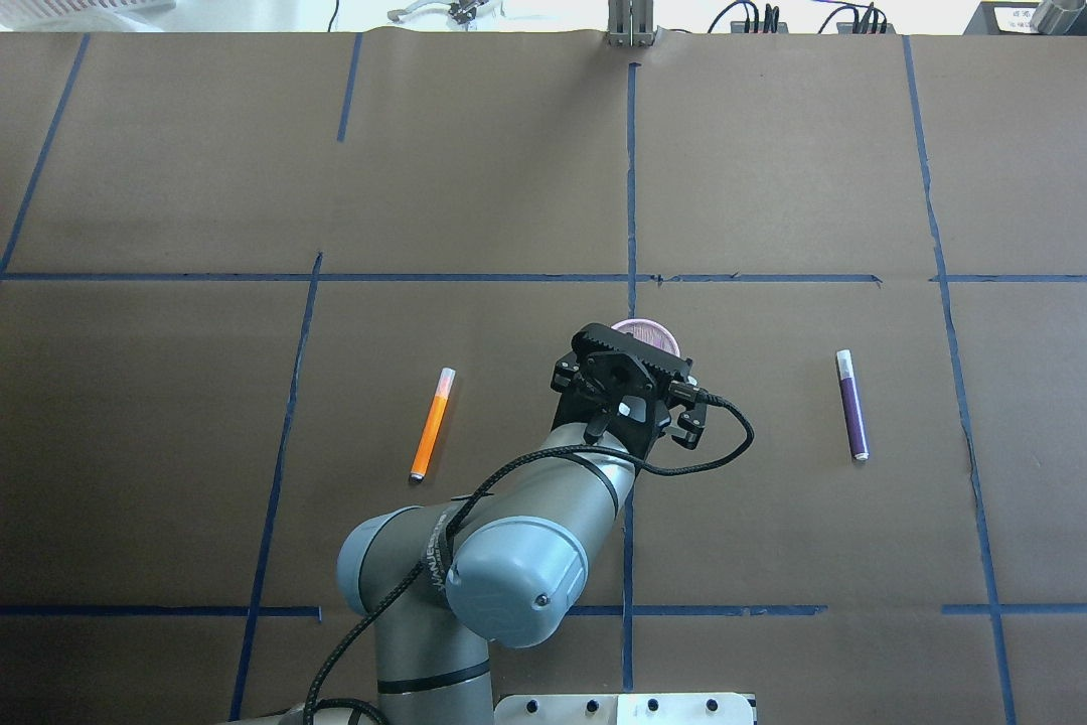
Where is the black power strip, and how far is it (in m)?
(751, 23), 1.128 m
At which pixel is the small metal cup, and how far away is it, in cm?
(1055, 17), 107.5 cm
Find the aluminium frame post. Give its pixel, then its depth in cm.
(630, 22), 99.3 cm
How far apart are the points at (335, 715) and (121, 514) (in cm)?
50.1
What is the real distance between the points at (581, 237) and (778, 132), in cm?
31.8
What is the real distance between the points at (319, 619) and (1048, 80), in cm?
118.7
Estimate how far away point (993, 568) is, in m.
0.775
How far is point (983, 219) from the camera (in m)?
0.932
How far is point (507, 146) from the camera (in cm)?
97.2
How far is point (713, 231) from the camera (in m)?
0.927
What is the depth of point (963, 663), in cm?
74.0
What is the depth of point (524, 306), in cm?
88.3
